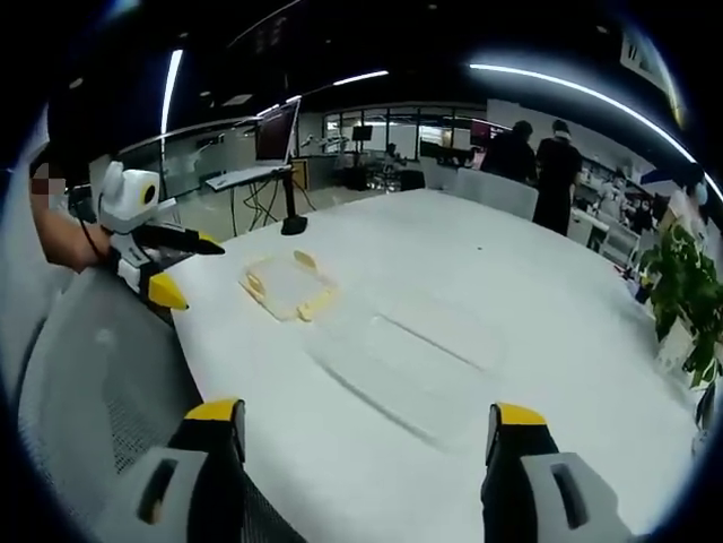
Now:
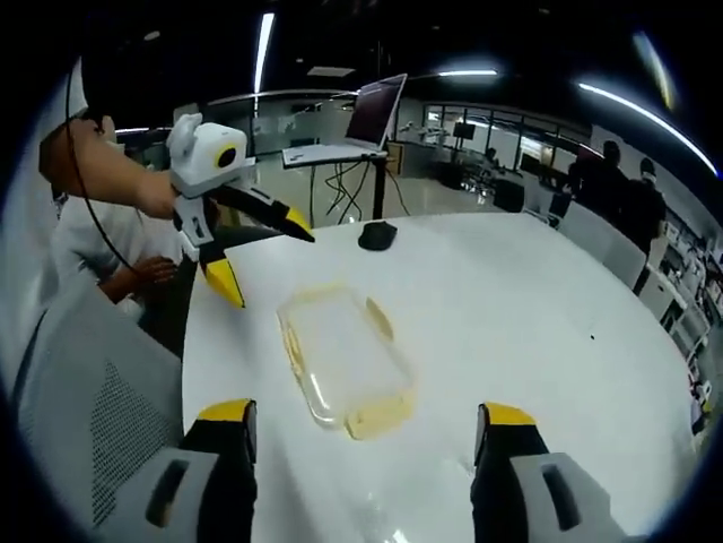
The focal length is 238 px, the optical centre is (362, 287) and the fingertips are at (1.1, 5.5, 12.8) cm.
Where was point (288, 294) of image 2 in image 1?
[242, 267]
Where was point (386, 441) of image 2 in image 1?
[327, 317]
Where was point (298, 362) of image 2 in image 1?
[261, 293]
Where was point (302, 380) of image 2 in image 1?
[265, 303]
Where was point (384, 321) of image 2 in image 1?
[309, 260]
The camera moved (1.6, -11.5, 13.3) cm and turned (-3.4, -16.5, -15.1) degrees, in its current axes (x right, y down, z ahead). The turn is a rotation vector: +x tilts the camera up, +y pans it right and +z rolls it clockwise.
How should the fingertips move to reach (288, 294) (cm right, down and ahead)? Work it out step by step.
Match in image 1: (242, 267)
Lens distortion: too large to triangulate
Depth ≈ 32.4 cm
Right of the camera ≈ -10.4 cm
Down from the camera ≈ 1.0 cm
Offset = (right, down, depth) - fingertips = (-10.4, 1.0, 32.4) - (1.1, 5.5, 12.8) = (-11.5, -4.5, 19.6) cm
Between the fingers? no
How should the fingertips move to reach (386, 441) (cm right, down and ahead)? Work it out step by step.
Match in image 1: (327, 317)
Lens distortion: too large to triangulate
Depth ≈ 17.8 cm
Right of the camera ≈ 2.1 cm
Down from the camera ≈ 13.6 cm
Offset = (right, down, depth) - fingertips = (2.1, 13.6, 17.8) - (1.1, 5.5, 12.8) = (1.0, 8.1, 5.0) cm
Between the fingers? no
